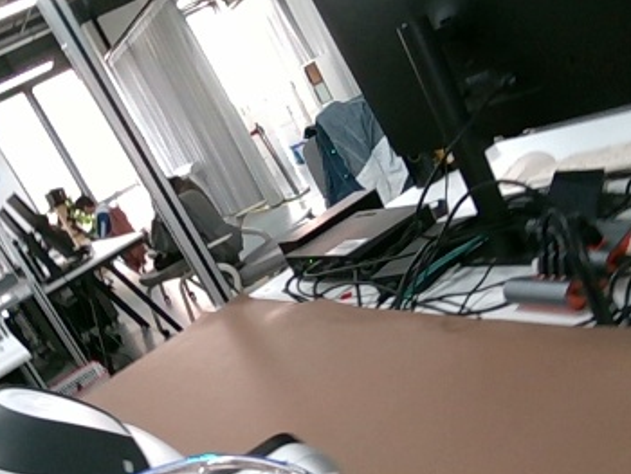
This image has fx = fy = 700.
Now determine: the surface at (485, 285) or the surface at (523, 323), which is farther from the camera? the surface at (485, 285)
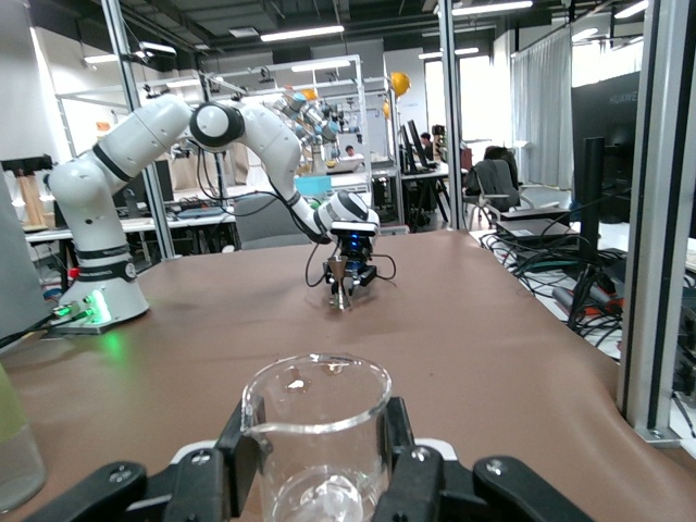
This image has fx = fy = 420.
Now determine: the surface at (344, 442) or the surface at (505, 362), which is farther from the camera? the surface at (505, 362)
